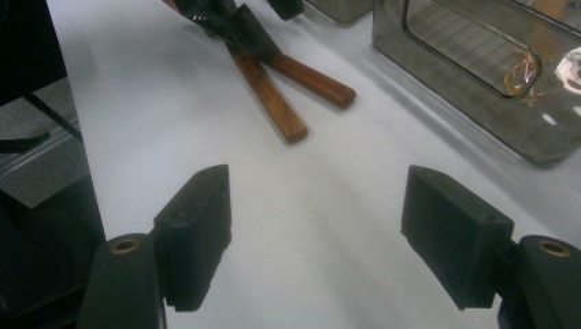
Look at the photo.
the spot at (446,137) depth from viewpoint ... 19 centimeters
closest between the spot at (469,218) and the spot at (367,67) ... the spot at (469,218)
camera depth of the spot at (161,89) ... 26 centimeters
the spot at (311,65) to the spot at (459,255) depth separation ... 17 centimeters
